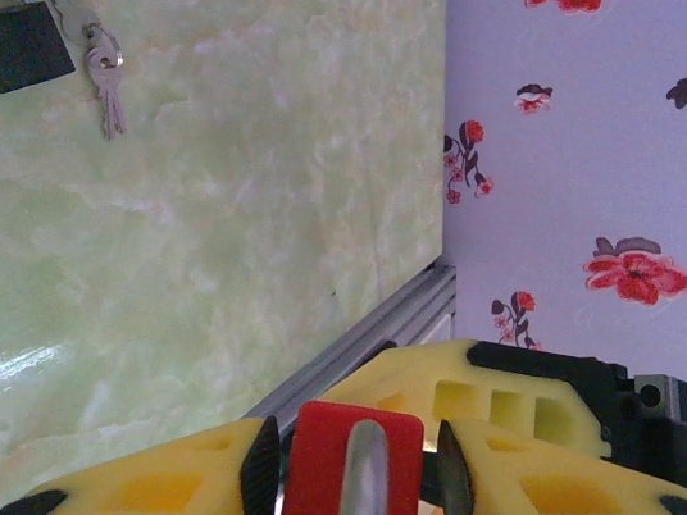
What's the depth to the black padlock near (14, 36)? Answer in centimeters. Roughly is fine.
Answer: 19
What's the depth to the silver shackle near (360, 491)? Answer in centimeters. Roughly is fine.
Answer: 7
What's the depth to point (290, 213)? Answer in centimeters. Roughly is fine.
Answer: 38
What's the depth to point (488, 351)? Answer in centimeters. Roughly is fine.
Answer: 12
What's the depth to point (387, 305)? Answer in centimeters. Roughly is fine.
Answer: 56
